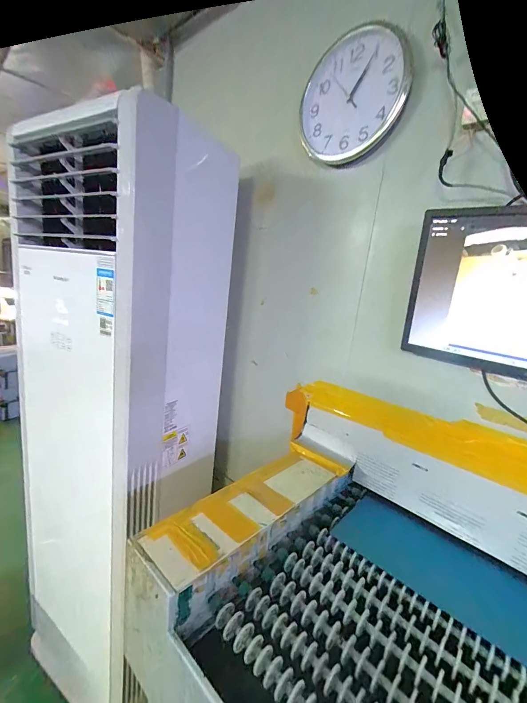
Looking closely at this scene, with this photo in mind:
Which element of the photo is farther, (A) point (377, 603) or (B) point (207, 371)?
(B) point (207, 371)

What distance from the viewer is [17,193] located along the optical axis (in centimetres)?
100.5

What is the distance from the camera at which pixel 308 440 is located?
3.206ft

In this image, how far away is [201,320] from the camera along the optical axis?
1201 millimetres

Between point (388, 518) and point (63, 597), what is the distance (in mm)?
1472

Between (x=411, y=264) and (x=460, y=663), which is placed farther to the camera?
(x=411, y=264)

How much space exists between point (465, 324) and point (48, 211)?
3.747 ft

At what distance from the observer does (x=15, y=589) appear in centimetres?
157.1

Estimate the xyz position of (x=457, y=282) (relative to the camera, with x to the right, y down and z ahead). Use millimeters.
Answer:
(405, -144, 660)

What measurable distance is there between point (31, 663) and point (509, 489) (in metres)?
1.82

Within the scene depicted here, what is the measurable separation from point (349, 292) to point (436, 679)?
78.0cm

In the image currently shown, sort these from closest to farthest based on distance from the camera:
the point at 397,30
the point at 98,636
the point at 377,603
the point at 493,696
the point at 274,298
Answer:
the point at 493,696 → the point at 377,603 → the point at 397,30 → the point at 274,298 → the point at 98,636

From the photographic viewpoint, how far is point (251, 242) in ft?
3.47

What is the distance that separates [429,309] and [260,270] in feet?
1.89

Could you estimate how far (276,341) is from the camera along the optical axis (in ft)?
3.62

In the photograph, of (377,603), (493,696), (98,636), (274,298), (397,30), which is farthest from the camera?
(98,636)

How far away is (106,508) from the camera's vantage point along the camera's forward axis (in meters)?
1.58

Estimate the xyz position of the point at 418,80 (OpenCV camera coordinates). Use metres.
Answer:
(0.337, -0.589, 0.687)

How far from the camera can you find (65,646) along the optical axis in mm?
1284

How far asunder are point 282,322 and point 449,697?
89.9 cm

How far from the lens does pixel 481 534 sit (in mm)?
709

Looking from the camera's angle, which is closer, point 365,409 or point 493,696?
point 493,696

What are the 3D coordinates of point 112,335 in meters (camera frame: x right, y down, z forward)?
(-0.384, -0.041, 0.805)
